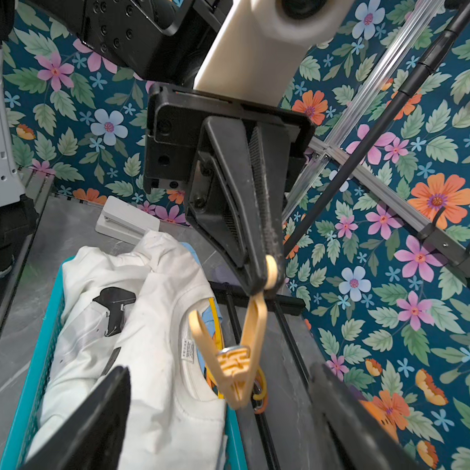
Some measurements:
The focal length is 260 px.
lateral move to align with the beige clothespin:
8 millimeters right
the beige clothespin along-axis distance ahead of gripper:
15 millimeters
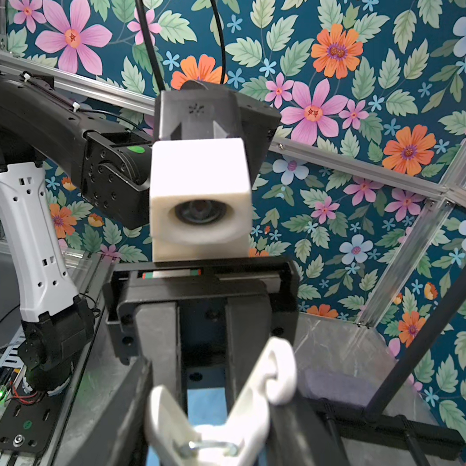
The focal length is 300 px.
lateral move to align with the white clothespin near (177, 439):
6 millimeters left
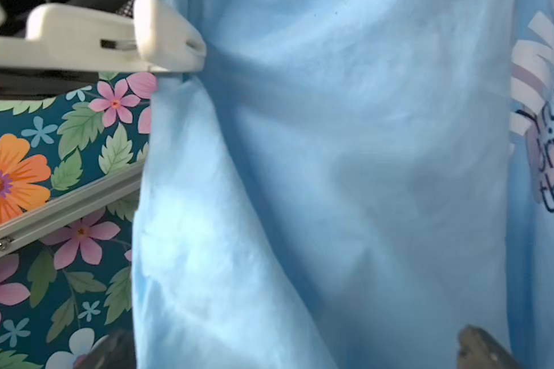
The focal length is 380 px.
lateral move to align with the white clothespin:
55 millimeters left
